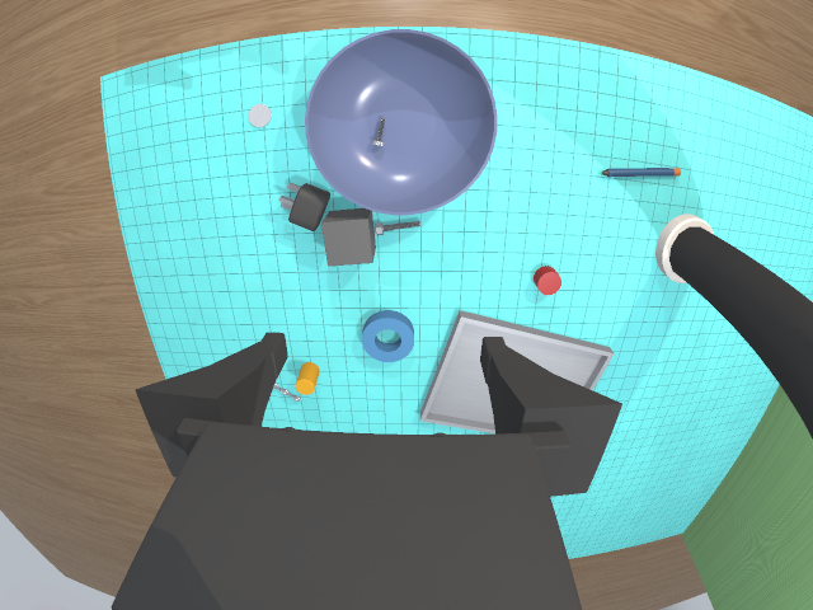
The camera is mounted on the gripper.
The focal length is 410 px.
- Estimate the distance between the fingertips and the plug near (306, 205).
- Approx. 28.7 centimetres.
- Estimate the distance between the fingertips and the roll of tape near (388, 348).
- Approx. 35.6 centimetres.
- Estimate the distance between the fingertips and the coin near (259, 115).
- Approx. 34.8 centimetres.
